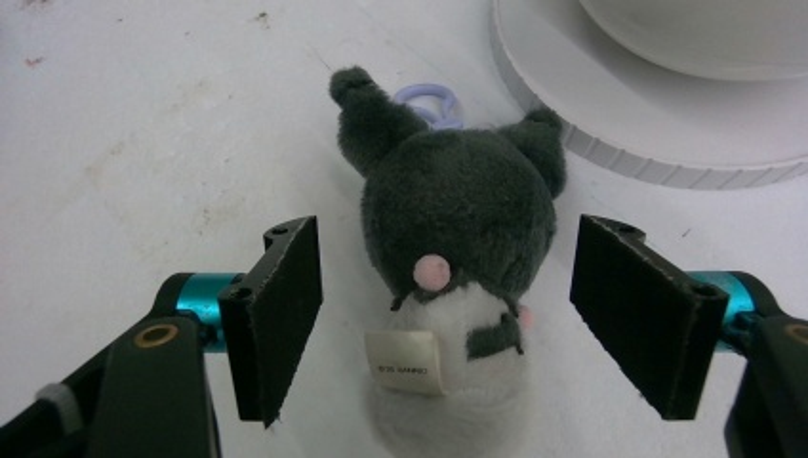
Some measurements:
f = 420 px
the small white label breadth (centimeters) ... 1.7
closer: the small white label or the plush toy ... small white label
